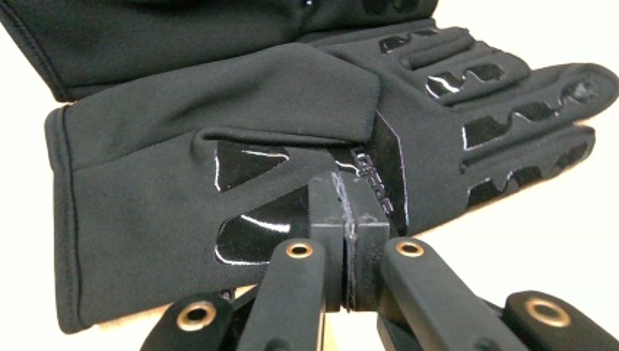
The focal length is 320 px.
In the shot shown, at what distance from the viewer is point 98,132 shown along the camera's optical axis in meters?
0.139

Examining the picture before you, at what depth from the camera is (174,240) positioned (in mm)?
111

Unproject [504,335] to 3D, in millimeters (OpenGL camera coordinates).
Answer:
(23, -19, -38)

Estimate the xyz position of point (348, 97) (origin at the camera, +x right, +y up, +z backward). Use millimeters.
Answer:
(17, 35, -141)

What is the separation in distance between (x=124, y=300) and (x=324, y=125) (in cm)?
10.0

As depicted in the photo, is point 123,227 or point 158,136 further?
point 158,136

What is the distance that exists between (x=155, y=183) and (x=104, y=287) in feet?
0.131

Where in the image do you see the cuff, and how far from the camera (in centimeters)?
(101, 220), 11.6 centimeters

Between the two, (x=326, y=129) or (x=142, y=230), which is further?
(x=326, y=129)

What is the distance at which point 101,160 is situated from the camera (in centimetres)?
13.1

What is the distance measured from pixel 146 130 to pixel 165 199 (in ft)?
0.122

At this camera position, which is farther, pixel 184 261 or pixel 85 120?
pixel 85 120

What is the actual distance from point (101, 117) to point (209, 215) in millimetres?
74

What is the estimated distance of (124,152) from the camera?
0.135m

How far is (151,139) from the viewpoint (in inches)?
5.45

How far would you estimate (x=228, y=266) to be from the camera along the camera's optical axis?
0.107 metres

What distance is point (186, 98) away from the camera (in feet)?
0.457

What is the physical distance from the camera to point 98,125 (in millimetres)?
140
